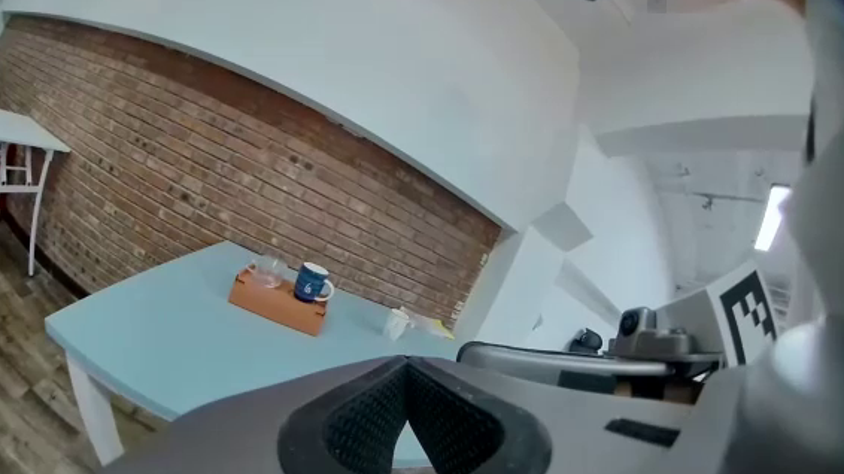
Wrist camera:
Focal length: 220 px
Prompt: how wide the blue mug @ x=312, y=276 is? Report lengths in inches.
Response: 4.0

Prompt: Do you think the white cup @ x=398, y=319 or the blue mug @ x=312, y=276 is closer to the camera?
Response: blue mug

